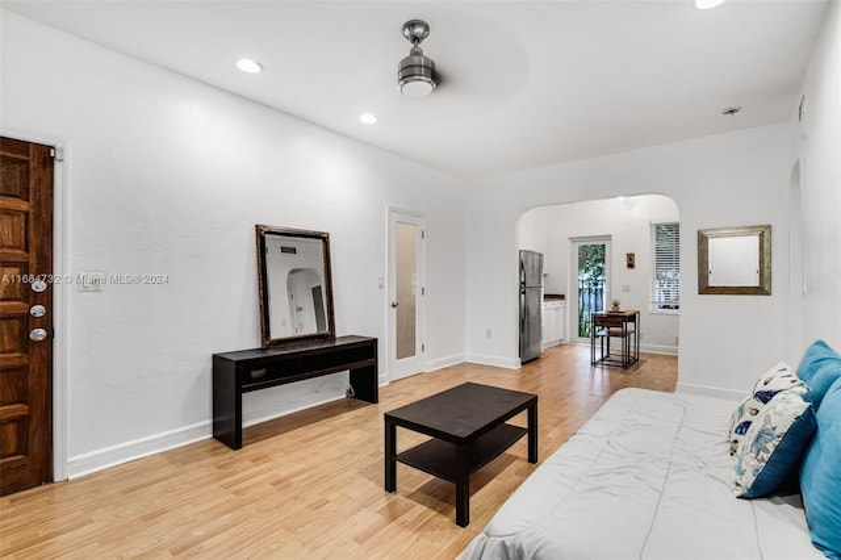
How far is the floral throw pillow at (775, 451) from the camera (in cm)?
131.9
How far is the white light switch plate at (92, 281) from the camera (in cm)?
263.1
